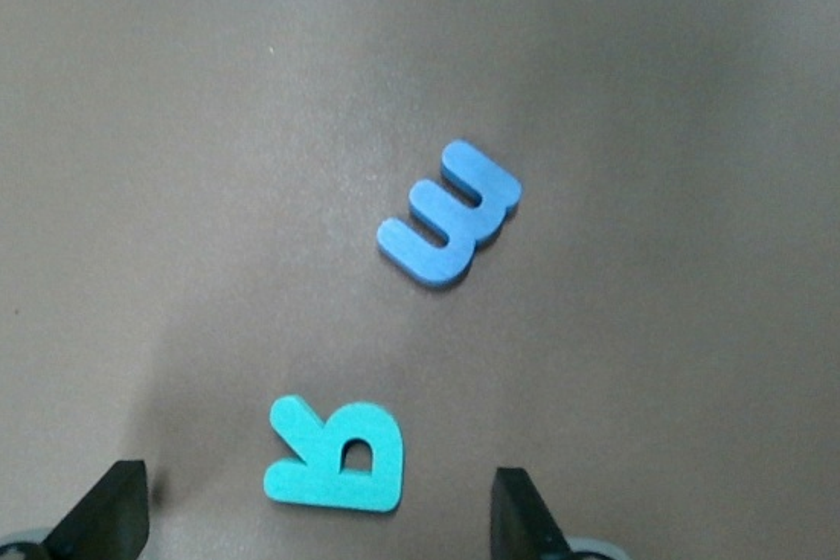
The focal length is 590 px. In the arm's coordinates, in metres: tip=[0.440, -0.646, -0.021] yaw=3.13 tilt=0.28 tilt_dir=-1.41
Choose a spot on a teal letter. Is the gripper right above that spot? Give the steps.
Teal letter: at (314, 478)
Going straight down, the gripper lands at: (321, 495)
Gap right in the image ≈ 0.001 m
Gap up in the image ≈ 0.007 m
Image right, in the arm's axes = (cos(yaw), sin(yaw)) = (cos(3.13), sin(3.13)) = (-1.000, 0.012)
Image up, in the arm's axes = (-sin(yaw), cos(yaw)) = (-0.012, -1.000)
Move = gap right × image right + gap up × image up = 0.001 × (-1.000, 0.012) + 0.007 × (-0.012, -1.000) = (-0.001, -0.007) m
New position = tip + move = (0.440, -0.646) + (-0.001, -0.007) = (0.439, -0.653) m
Length of the move = √((-0.001)² + (-0.007)²) = 0.007 m
Lined up (within 0.02 m)? 0.007 < 0.02, so yes
